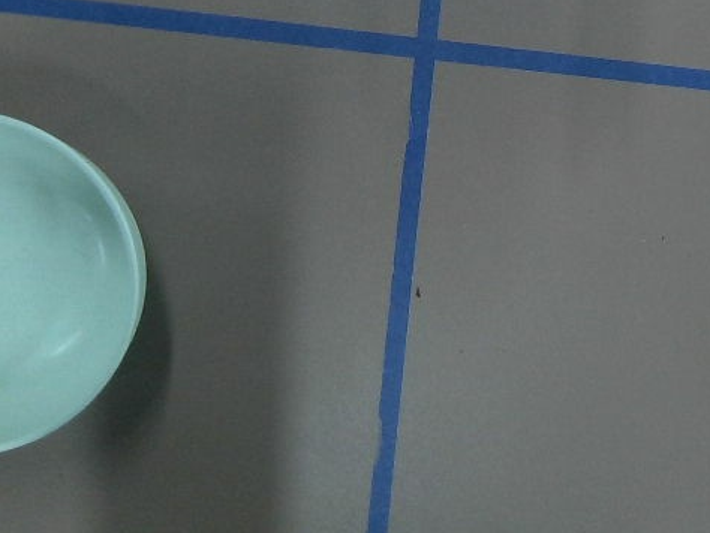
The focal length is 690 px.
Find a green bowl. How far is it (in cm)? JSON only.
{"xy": [59, 252], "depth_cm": 32.4}
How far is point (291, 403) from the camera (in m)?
0.339
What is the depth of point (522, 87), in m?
0.343
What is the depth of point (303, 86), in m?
0.333
